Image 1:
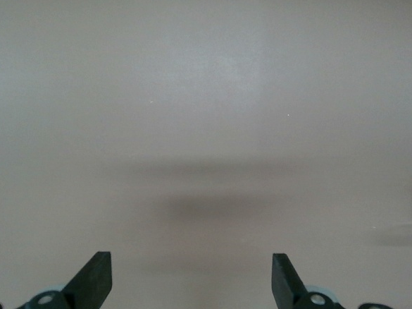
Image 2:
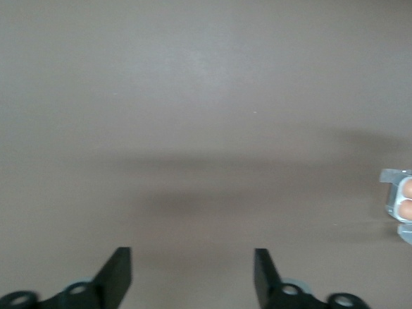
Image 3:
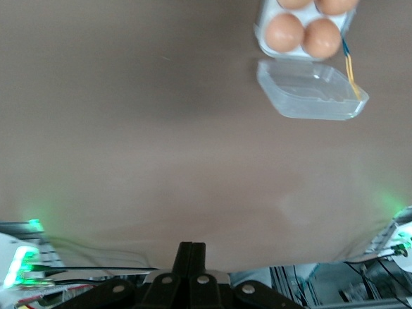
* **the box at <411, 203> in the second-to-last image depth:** 0.556 m.
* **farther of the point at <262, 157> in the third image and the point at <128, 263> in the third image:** The point at <128, 263> in the third image.
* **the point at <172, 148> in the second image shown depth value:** 0.554 m.
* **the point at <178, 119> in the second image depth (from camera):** 0.544 m.
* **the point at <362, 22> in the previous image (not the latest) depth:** 0.524 m.
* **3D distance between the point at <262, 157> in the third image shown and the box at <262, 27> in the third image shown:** 0.235 m.
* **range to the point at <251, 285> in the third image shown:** 0.109 m.
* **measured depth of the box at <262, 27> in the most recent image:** 0.329 m.
